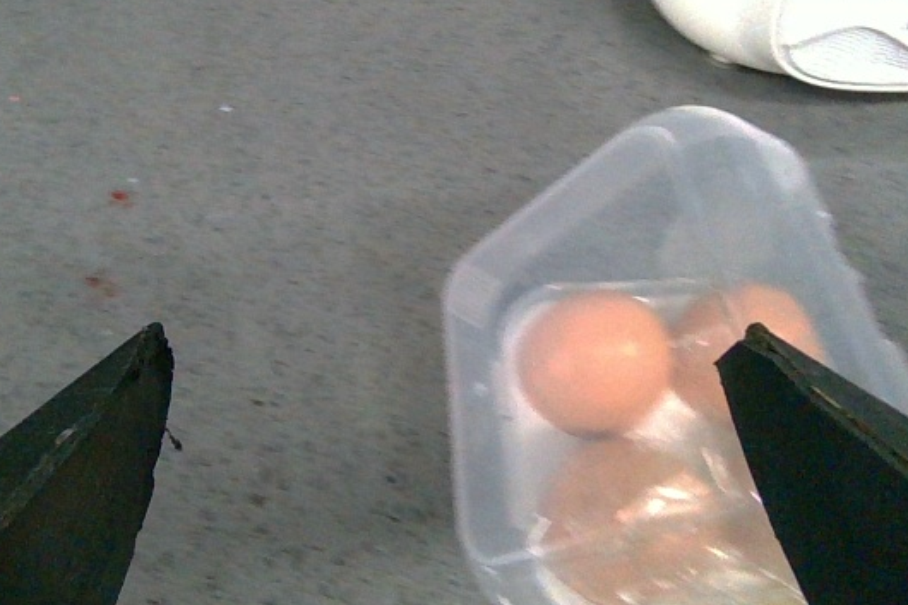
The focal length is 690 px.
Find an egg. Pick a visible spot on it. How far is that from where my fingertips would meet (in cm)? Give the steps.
Where the fingertips would meet: pixel (444, 350), depth ≈ 10.2 cm
Egg: pixel (593, 362), depth ≈ 18.0 cm
Forward = object depth - fingertip depth = 18.0 - 10.2 = 7.8 cm
Right of the fingertips ≈ 4.6 cm
Down from the fingertips ≈ 2.0 cm
Straight-line distance = sqrt(forward^2 + right^2 + down^2) = sqrt(7.8^2 + 4.6^2 + 2.0^2) = 9.3 cm
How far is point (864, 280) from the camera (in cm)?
26.3
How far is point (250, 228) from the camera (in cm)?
28.9
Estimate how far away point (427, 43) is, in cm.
36.9
